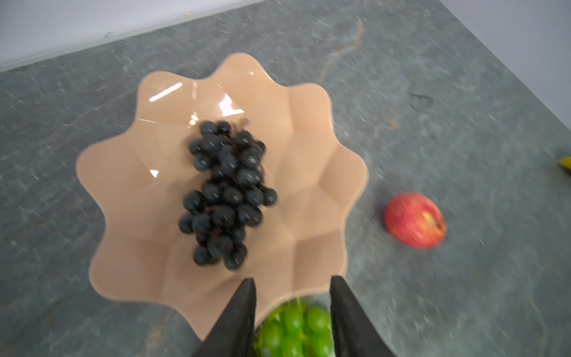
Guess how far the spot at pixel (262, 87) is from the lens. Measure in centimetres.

About 24.1 cm.

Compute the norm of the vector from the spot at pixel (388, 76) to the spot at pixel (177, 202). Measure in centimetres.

About 36.8 cm.

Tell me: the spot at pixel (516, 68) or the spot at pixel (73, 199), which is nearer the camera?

The spot at pixel (73, 199).

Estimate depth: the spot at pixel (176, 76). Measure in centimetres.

About 21.5 cm.

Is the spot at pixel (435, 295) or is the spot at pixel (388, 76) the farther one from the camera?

The spot at pixel (388, 76).

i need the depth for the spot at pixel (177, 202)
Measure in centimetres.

About 21.9 cm.

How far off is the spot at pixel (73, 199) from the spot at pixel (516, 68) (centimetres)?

About 73.1 cm.

